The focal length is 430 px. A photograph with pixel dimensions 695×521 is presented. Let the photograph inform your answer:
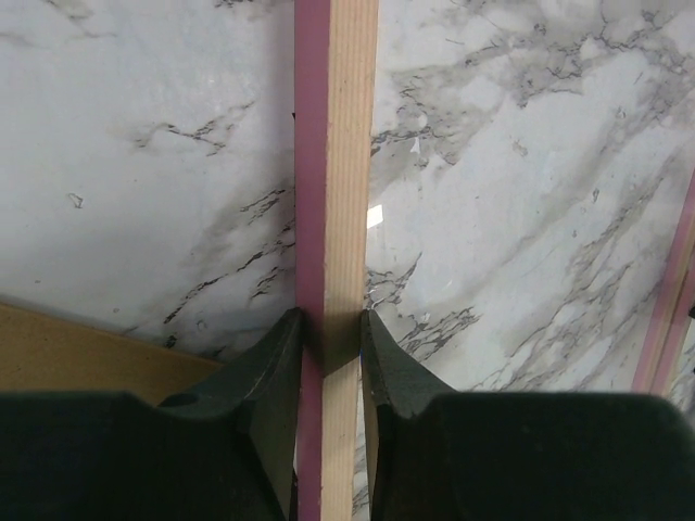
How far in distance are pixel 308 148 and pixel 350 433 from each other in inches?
4.03

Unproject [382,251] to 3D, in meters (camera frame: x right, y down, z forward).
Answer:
(0.012, -0.006, 0.166)

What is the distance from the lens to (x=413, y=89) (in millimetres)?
152

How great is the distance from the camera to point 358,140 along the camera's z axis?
0.12m

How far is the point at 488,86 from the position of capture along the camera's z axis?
0.561 ft

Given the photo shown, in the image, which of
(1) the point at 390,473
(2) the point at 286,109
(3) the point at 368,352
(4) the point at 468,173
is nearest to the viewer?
(1) the point at 390,473

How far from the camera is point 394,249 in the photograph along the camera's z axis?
169 mm

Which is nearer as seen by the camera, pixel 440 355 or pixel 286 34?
pixel 286 34

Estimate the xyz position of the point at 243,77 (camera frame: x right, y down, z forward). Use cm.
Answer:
(-3.0, -5.3, 12.0)

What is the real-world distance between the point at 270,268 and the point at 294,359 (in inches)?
1.45

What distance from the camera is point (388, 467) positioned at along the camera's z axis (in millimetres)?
53

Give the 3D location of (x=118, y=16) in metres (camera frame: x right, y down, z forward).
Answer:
(-0.055, -0.059, 0.100)

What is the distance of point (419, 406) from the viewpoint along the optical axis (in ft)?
0.23

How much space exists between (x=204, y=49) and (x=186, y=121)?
19 mm

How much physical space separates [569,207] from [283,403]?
0.20 meters

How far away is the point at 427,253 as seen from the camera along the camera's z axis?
0.590 ft

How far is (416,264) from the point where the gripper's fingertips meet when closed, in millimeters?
49

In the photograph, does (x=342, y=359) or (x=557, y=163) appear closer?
(x=342, y=359)

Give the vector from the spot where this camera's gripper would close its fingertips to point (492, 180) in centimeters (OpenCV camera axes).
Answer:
(7.0, -5.7, 3.9)

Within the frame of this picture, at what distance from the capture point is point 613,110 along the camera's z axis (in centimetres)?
22.5

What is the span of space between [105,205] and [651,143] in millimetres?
294

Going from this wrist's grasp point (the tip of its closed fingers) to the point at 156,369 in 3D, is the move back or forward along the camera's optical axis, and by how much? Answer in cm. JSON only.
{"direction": "back", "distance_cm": 2.2}

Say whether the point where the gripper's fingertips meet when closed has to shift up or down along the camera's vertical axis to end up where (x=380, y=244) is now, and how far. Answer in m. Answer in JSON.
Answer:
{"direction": "up", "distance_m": 0.027}

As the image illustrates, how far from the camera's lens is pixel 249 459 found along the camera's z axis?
0.07 m

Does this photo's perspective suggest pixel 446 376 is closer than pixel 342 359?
No

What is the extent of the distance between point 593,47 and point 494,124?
0.07 metres

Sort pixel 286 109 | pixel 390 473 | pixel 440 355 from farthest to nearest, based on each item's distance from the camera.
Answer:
pixel 440 355
pixel 286 109
pixel 390 473
